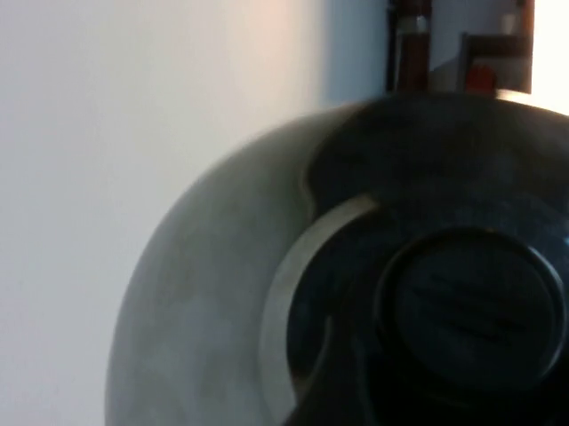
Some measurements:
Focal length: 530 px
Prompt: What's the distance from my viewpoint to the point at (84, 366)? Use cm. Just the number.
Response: 72.9

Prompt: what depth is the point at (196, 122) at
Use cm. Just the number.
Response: 87.9

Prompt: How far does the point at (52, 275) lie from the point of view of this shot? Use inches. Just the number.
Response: 26.2

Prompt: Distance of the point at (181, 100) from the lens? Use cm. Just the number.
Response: 85.1

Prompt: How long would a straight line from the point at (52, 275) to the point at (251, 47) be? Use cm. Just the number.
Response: 56.5

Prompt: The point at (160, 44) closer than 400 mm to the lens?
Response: No

